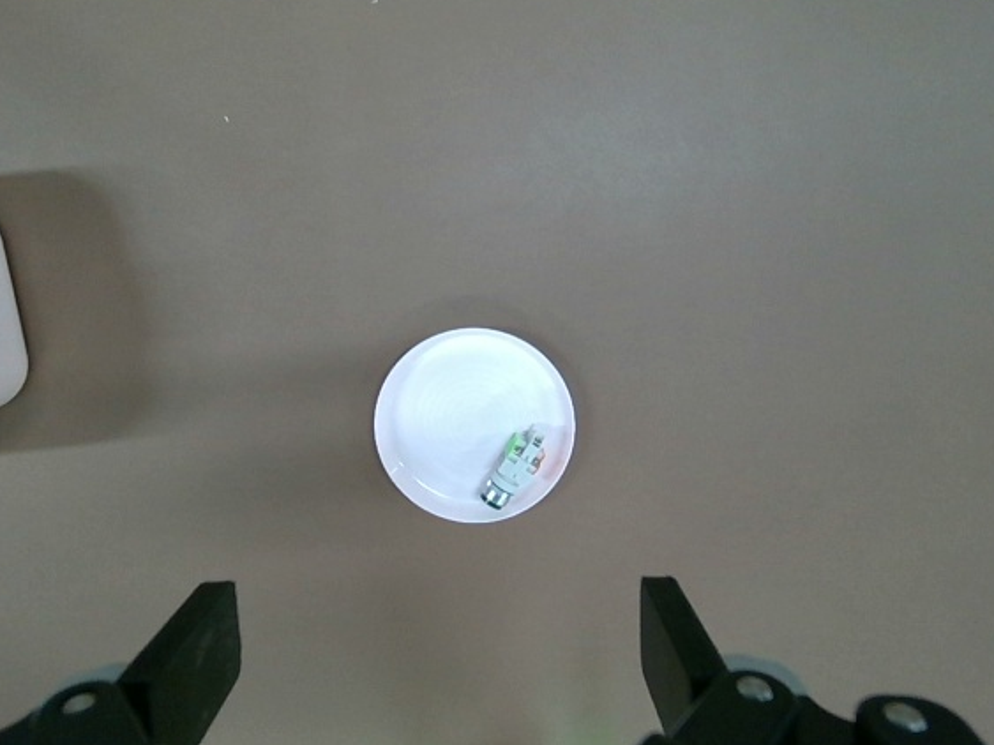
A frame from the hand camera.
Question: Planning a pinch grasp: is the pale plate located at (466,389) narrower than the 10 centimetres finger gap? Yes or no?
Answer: no

